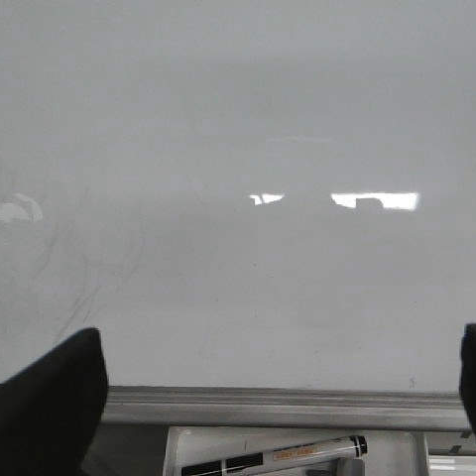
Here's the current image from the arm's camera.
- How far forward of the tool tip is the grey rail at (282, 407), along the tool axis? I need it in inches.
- 4.1 inches.
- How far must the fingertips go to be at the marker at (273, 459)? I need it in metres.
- Roughly 0.296 metres.
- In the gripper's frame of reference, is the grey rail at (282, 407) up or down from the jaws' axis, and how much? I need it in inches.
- Down 4.1 inches.
